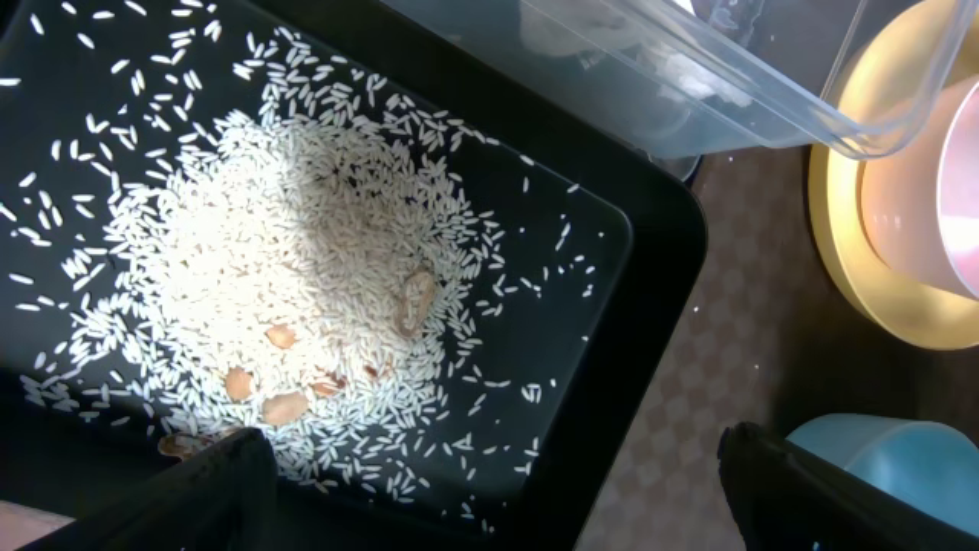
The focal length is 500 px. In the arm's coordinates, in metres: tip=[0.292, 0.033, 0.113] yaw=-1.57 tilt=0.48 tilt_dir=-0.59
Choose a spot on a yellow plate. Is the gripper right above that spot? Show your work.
Yellow plate: at (926, 314)
Spot straight below the gripper: (411, 338)
Error right in the image ≈ 0.284 m
Error up in the image ≈ 0.003 m
Image right, in the arm's axes = (cos(yaw), sin(yaw)) = (cos(-1.57), sin(-1.57)) = (0.001, -1.000)
Image up, in the arm's axes = (-sin(yaw), cos(yaw)) = (1.000, 0.001)
Move = error right · image right + error up · image up = 0.284 · (0.001, -1.000) + 0.003 · (1.000, 0.001) = (0.003, -0.284) m
Goal = tip + move = (0.292, 0.033) + (0.003, -0.284) = (0.295, -0.251) m
Distance to move = √(0.003² + (-0.284)²) = 0.284 m
Lined up (within 0.02 m)? 0.284 ≥ 0.02, so no
